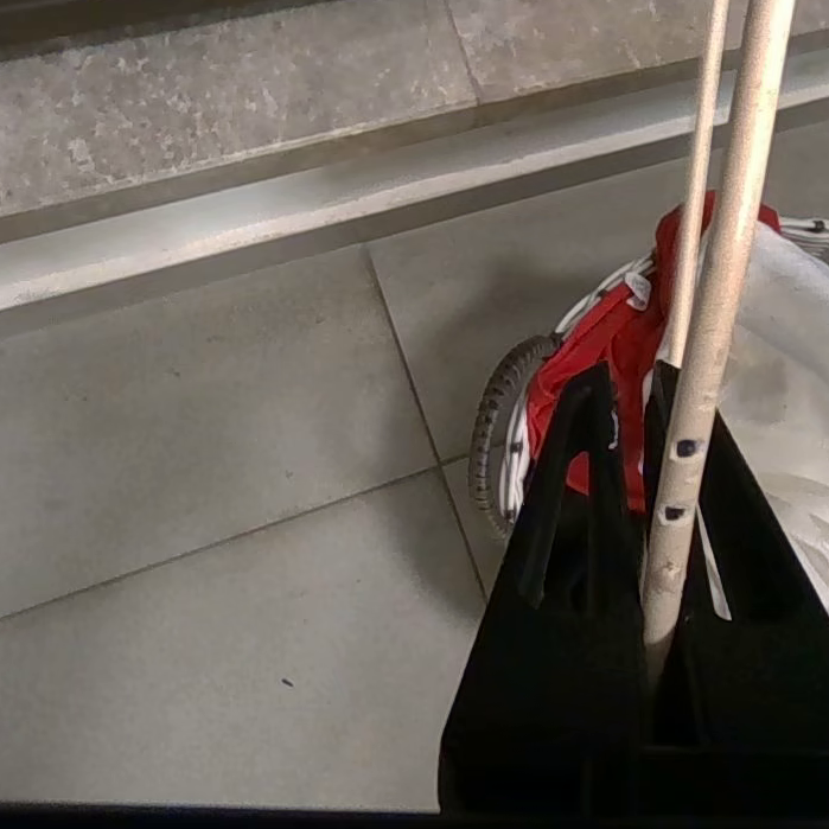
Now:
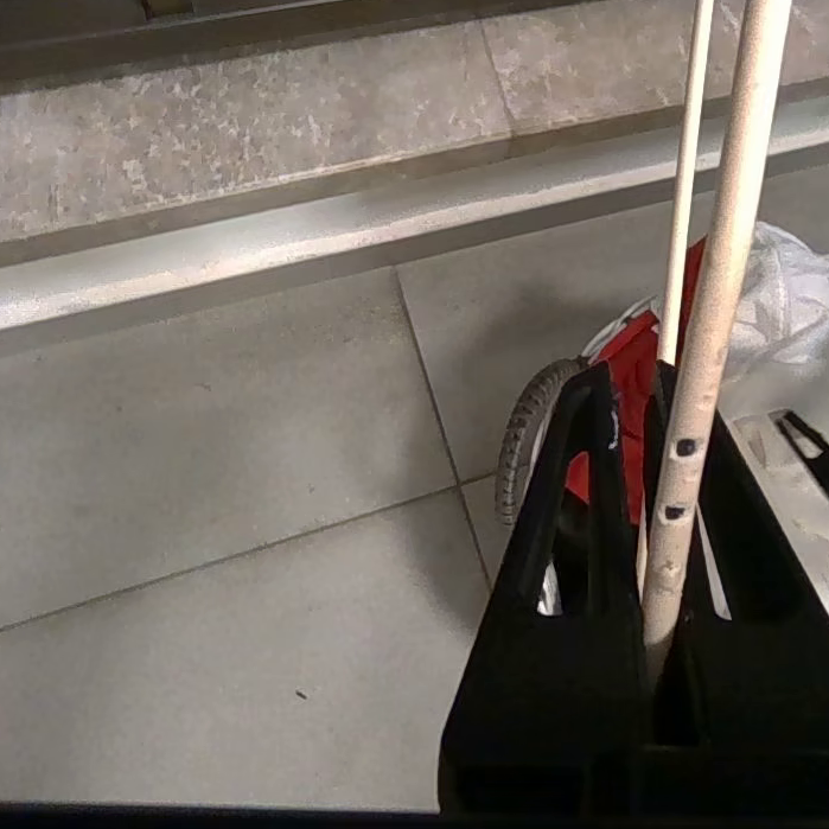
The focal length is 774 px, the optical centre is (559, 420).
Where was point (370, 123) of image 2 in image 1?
[328, 95]
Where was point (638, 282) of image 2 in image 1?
[614, 253]
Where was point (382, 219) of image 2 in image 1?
[348, 195]
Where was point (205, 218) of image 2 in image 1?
[160, 200]
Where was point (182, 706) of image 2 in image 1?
[166, 698]
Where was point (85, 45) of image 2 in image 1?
[18, 17]
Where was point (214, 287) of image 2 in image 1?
[177, 270]
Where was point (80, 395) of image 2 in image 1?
[44, 386]
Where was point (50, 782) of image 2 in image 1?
[35, 779]
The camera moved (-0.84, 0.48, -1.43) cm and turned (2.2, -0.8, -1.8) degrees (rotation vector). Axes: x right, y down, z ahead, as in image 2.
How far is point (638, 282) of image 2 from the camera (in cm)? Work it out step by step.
Match in image 1: (614, 253)
Lens distortion: small
Corrected for the turn = (614, 253) rotated by (-2.2, 0.8, 1.8) degrees = (629, 286)
Shift in x = 629 − 638 = -9 px, too small to triangulate
Estimated depth ≈ 88.8 cm
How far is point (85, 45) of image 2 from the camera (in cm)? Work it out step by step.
Match in image 1: (18, 17)
Lens distortion: small
Corrected for the turn = (18, 17) rotated by (-2.2, 0.8, 1.8) degrees = (56, 42)
Shift in x = 56 − 85 = -29 px
Pixels from centre = 56 − 559 = -503 px
Depth = (focal length × move right − pixels from centre × move ahead) ÷ shift = (774 × (-0.84) − (-503) × (-1.43)) ÷ (-29) = (-650.16 − 719.29) ÷ (-29) = -1369.45 ÷ (-29) = 47.2 cm
